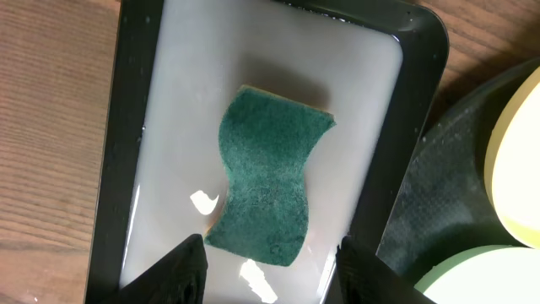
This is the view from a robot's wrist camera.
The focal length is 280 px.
hand move to the green sponge at [272, 129] - 0.1cm to the right; 0.9cm up; 9.1cm forward
